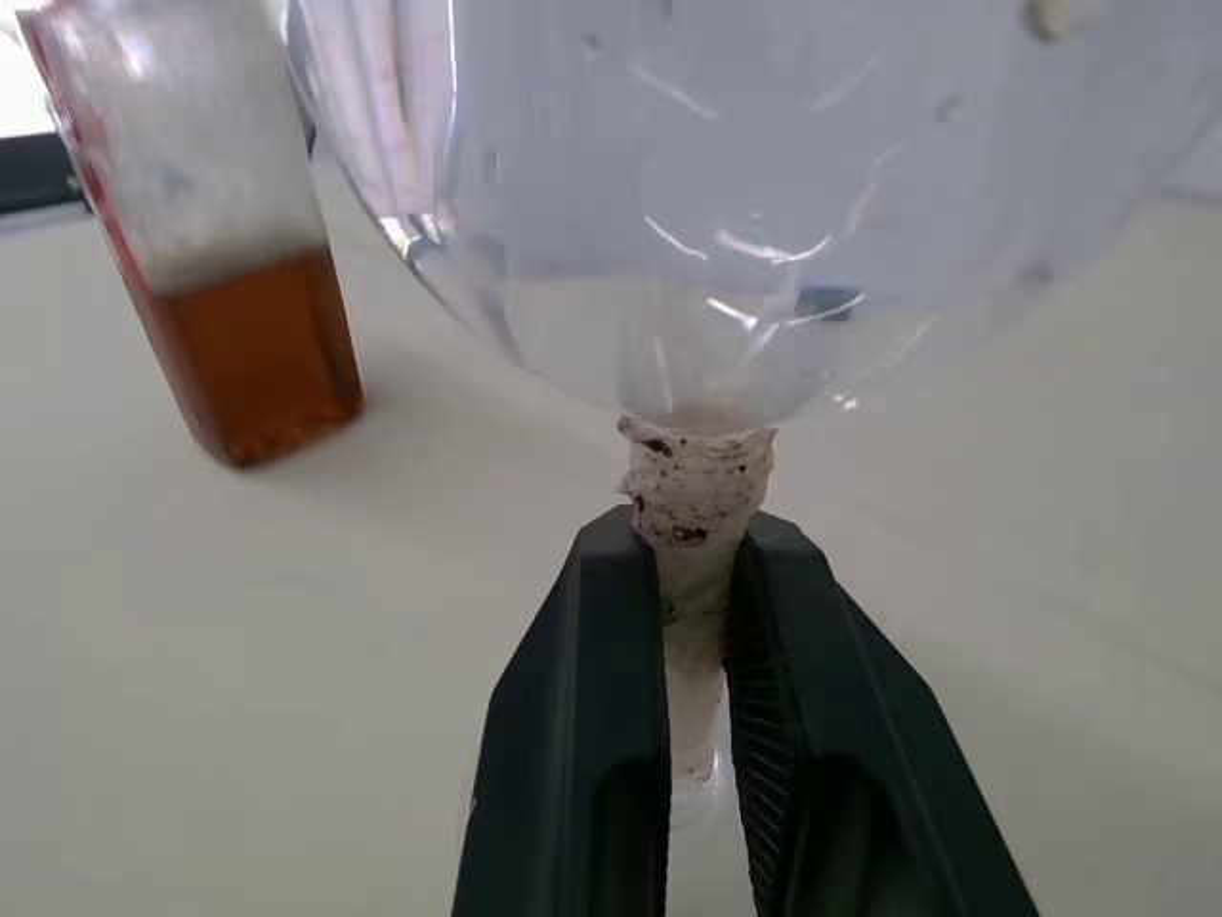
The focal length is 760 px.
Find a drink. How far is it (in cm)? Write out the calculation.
Position in the image: (252, 348)
Endpoints: (233, 278), (278, 454)
Span in the image = √((278 - 233)² + (454 - 278)²) = 182 px
True span ≈ 6.0 cm
Distance = focal length · true span / span in the image = 760 · 6.0 / 182 = 25.1 cm
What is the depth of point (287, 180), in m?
0.229
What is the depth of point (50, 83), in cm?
18.0
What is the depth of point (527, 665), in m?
0.067
